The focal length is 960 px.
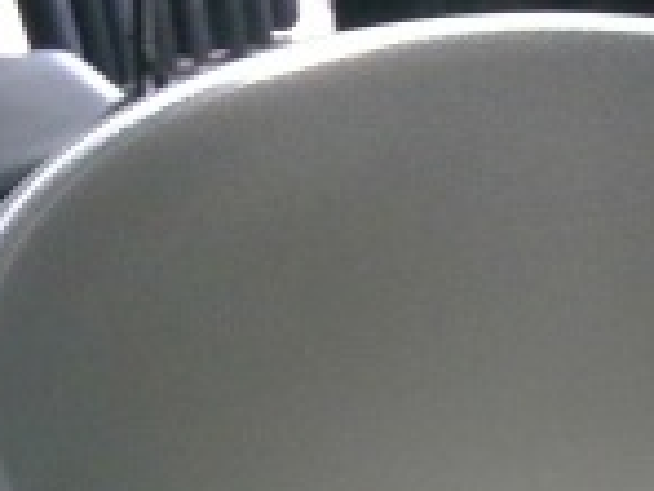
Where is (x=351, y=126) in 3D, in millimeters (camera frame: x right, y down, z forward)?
(3, -13, 106)

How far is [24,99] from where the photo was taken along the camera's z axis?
1201 millimetres

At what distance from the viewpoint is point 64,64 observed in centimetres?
128.9

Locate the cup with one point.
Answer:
(634, 448)

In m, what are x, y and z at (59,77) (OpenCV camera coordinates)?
(-0.317, -0.200, 1.250)

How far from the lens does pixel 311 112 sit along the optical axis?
0.340ft

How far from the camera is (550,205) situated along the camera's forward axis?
111mm

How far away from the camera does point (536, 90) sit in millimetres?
109

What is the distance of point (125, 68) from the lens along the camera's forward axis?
228.0cm

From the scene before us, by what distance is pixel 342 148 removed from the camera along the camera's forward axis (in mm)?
105

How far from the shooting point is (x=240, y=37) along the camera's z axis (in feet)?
8.000
